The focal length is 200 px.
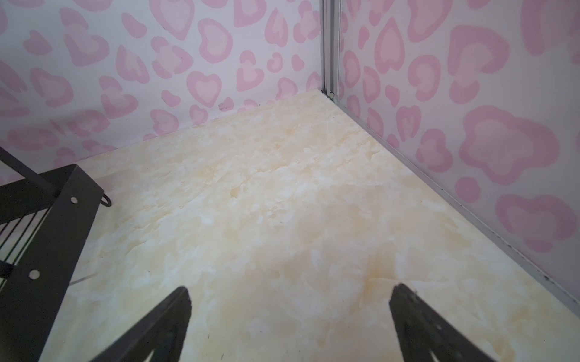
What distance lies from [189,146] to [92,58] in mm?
222

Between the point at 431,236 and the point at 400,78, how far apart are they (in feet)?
0.814

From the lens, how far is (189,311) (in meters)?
0.095

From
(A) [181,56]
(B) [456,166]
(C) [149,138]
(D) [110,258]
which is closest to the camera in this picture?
(D) [110,258]

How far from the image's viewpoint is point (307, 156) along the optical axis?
0.333 metres

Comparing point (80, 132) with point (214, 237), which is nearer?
point (214, 237)

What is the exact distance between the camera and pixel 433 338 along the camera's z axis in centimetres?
6.4

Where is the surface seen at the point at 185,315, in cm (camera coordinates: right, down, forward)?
(-4.6, 5.6, 9.1)

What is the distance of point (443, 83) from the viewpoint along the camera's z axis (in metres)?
0.271

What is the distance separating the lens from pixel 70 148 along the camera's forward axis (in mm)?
444

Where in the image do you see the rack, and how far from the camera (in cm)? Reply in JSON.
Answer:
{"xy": [47, 219], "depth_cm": 22.9}

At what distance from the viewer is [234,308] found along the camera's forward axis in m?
0.195

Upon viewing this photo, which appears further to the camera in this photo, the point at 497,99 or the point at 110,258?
the point at 110,258

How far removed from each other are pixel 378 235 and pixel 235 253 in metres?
0.163

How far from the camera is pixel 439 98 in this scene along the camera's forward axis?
28.2 centimetres

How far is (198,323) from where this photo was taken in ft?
0.624

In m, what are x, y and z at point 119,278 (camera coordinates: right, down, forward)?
(-0.194, 0.104, 0.233)

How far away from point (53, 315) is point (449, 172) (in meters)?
0.509
